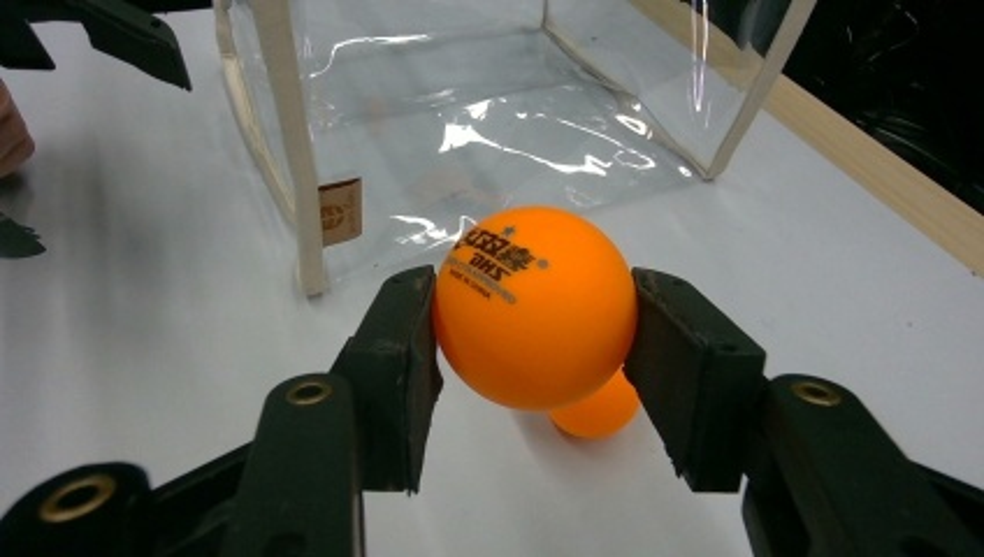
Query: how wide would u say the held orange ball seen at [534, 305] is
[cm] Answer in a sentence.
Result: To grasp the held orange ball seen at [534, 305], the gripper must open about 3.2 centimetres.
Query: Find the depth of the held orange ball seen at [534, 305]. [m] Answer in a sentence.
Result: The held orange ball seen at [534, 305] lies at roughly 0.070 metres from the camera.
